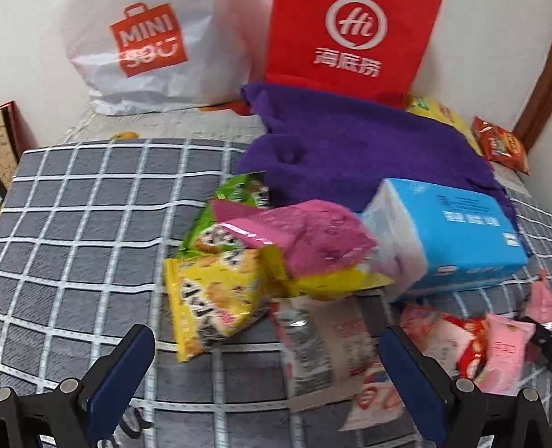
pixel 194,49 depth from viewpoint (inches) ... 10.8
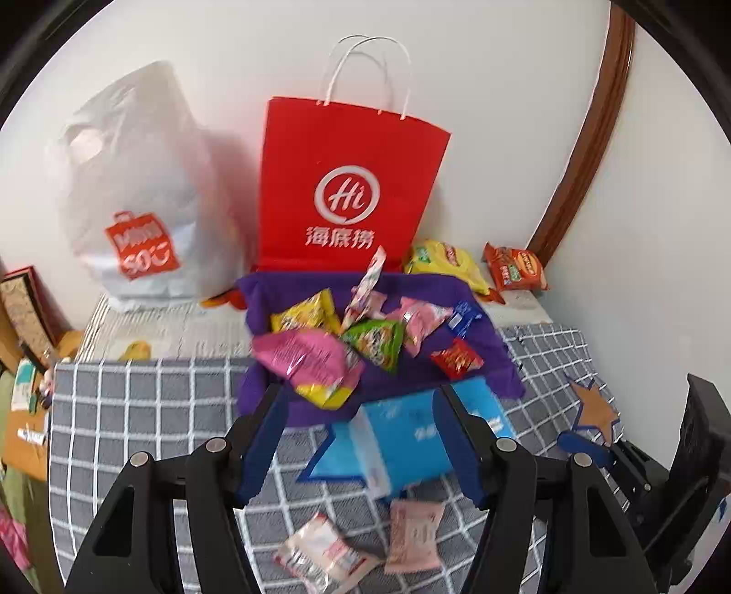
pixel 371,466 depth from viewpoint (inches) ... 9.2
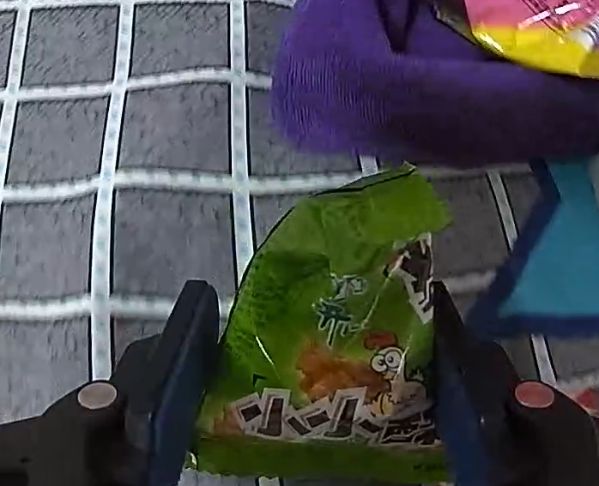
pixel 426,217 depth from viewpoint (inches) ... 3.9
